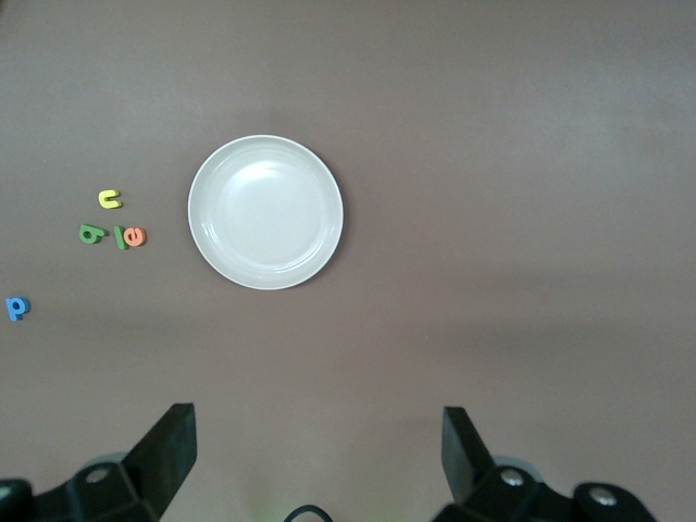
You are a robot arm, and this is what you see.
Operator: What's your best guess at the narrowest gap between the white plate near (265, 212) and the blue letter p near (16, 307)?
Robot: 27.1 cm
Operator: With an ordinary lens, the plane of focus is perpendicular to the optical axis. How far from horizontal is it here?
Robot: 11°
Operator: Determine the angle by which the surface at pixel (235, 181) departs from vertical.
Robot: 88°
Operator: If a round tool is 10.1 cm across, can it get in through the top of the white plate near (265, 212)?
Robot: Yes
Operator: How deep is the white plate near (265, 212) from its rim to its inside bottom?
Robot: 1.9 cm
